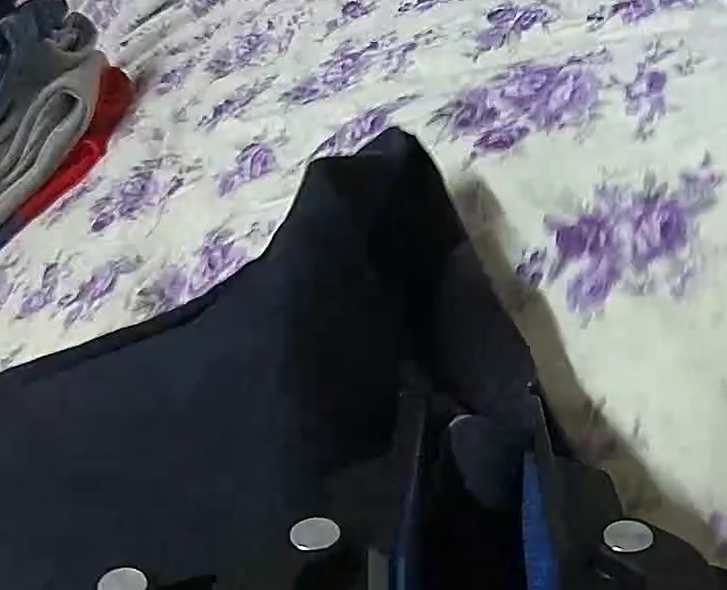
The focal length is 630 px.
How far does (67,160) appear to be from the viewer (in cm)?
45.0

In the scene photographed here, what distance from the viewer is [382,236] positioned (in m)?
0.167

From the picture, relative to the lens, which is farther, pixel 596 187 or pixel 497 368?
pixel 596 187

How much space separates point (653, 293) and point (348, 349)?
79 millimetres

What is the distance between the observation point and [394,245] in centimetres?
16.8

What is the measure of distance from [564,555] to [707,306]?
0.092 m

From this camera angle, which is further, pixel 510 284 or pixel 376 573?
pixel 510 284

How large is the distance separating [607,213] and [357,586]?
13.9 cm

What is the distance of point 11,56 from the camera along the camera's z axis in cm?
42.1

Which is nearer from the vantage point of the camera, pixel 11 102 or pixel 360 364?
pixel 360 364

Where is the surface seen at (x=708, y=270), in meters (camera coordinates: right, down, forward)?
(0.088, -0.005, 0.145)

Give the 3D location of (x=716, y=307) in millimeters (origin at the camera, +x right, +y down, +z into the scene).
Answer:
(85, 4, 137)

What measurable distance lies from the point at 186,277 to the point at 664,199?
0.202 m

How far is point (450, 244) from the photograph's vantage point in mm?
170

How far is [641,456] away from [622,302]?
0.045 m

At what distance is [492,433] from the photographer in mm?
117

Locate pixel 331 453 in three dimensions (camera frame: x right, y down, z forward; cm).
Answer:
(-0.8, 3.6, 14.3)

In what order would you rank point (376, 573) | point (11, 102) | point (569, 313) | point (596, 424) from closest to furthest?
point (376, 573) < point (596, 424) < point (569, 313) < point (11, 102)

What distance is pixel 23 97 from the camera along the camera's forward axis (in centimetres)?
44.2

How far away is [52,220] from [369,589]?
1.404 feet

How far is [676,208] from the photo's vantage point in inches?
6.39

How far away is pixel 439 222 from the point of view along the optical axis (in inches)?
6.83

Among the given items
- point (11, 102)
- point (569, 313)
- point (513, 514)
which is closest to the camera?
point (513, 514)
